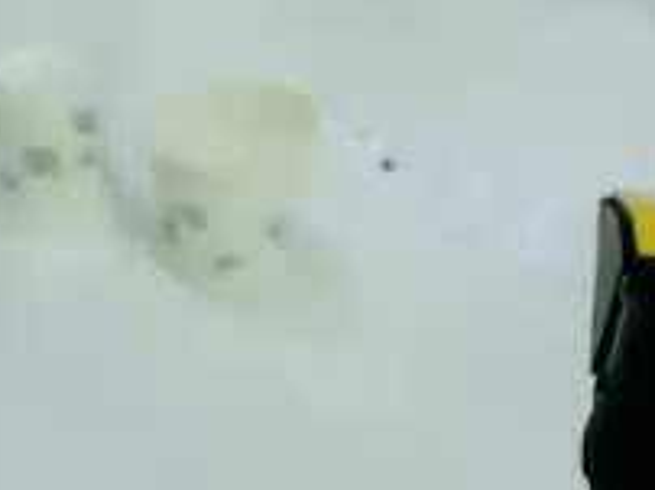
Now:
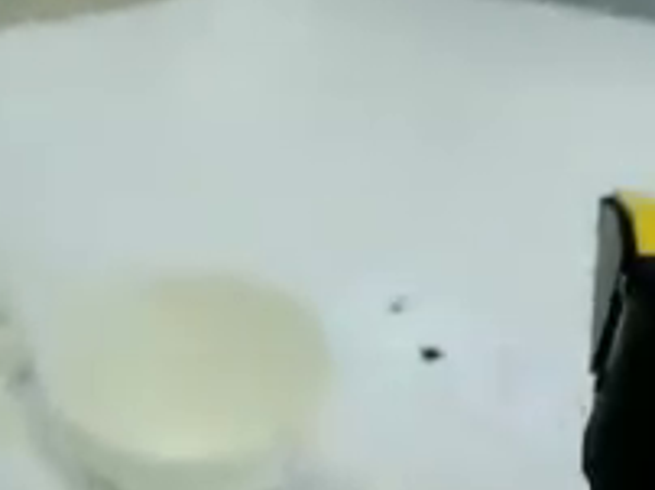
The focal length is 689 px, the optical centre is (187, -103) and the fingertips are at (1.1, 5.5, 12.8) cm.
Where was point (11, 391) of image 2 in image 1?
[100, 188]
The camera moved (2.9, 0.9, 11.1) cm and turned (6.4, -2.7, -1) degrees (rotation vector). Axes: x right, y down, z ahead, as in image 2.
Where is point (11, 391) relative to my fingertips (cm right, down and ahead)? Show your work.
Same point in image 1: (100, 188)
Lens distortion: too large to triangulate
Depth by eye ≈ 19.0 cm
Right of the camera ≈ -6.2 cm
Down from the camera ≈ 17.3 cm
From the fingertips = (right, down, depth) - fingertips = (-6.2, 17.3, 19.0) - (1.1, 5.5, 12.8) = (-7.3, 11.8, 6.2) cm
Would closing now pinch that exact spot? no
